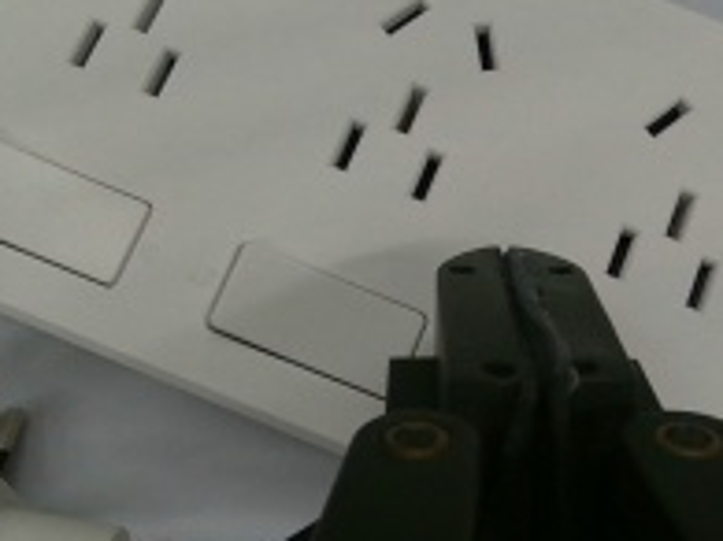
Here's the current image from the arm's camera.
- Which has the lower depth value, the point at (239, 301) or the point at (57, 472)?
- the point at (239, 301)
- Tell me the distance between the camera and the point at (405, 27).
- 0.128 meters
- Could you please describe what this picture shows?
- A dark gripper is positioned over a white panel with groups of narrow slots and rounded rectangular outlines, resting on a greyish surface.
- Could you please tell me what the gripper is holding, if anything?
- The gripper doesn't appear to be holding anything, as its jaws are closed together with no object visible between them.
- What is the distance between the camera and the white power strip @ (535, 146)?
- 0.122 meters
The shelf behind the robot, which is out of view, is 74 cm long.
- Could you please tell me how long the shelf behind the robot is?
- The shelf behind the robot is 74 cm long.
